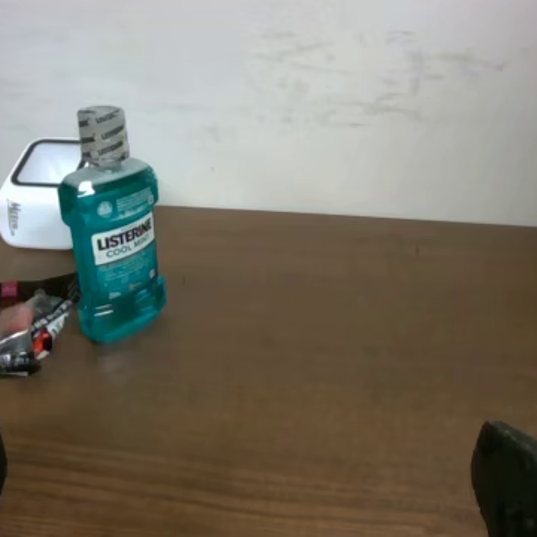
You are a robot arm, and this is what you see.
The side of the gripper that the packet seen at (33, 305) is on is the left.
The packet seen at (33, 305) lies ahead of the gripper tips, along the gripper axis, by 262 mm.
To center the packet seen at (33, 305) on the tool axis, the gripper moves 162 mm to the left and 115 mm down.
